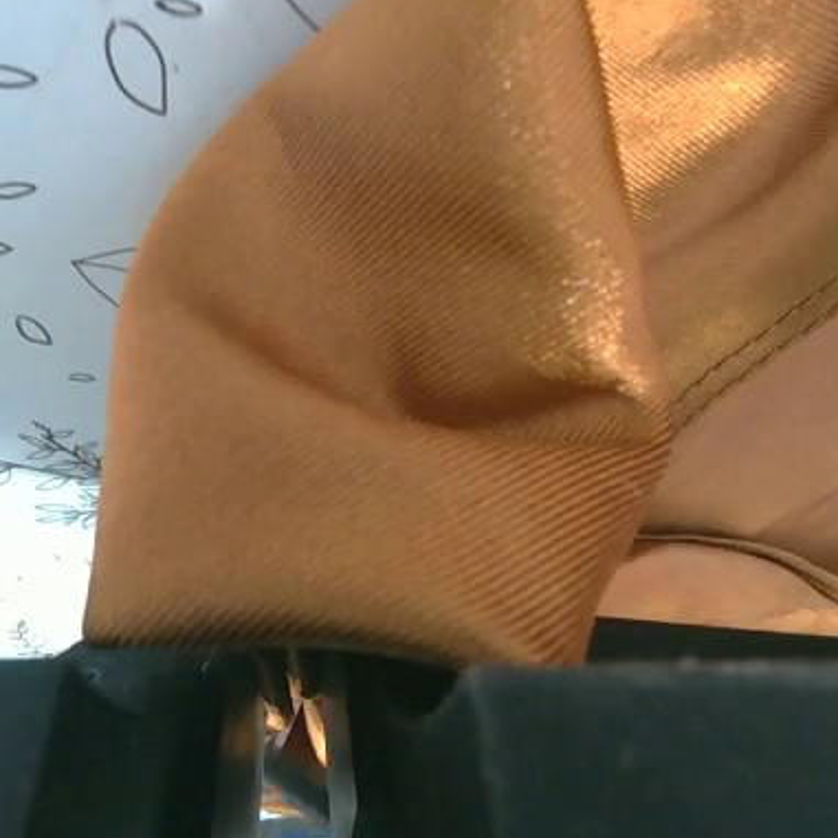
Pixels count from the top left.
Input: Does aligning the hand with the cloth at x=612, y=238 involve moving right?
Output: yes
